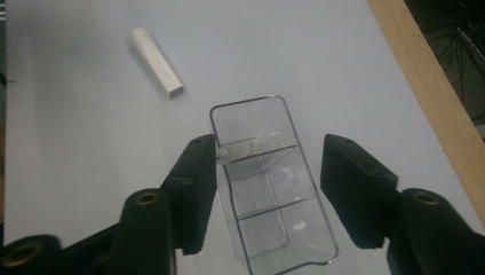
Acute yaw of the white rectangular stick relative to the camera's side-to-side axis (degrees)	54°
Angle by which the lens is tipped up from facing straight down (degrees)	21°
